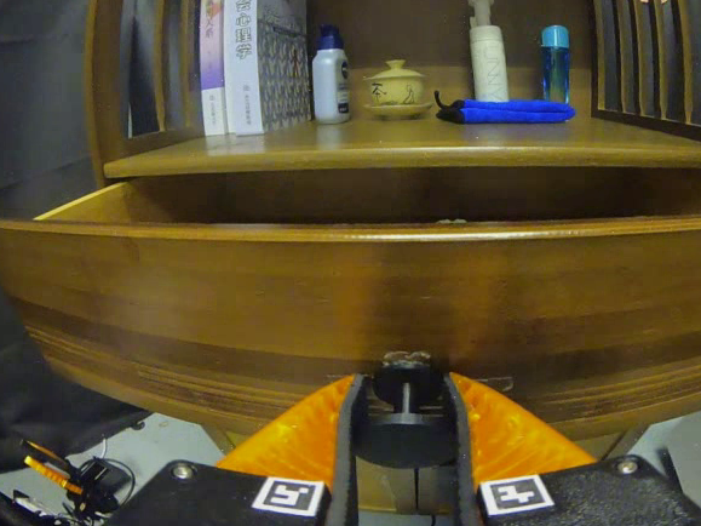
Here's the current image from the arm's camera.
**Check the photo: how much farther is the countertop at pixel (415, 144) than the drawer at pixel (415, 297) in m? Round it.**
around 0.12m

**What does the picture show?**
A gripper with orange fingers holds the dark knob of an open wooden drawer, below a shelf with books, bottles, a lidded cup and a blue cloth item.

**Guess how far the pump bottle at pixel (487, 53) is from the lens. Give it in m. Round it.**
around 0.40m

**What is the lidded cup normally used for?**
Brewing and drinking tea

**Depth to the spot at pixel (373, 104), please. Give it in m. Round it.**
around 0.45m

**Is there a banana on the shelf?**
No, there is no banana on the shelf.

